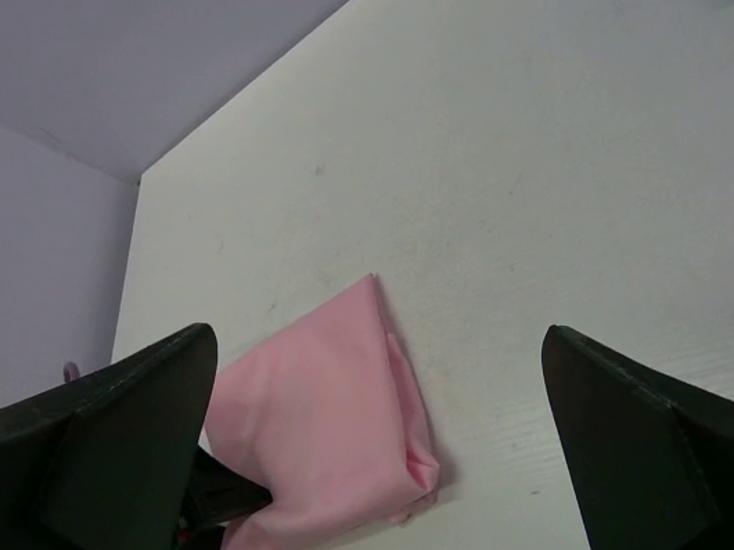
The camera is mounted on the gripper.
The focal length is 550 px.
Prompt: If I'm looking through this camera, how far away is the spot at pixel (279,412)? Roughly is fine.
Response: 53 cm.

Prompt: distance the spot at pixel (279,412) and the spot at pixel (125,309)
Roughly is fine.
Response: 50 cm.

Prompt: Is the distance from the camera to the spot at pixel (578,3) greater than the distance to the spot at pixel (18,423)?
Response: Yes.

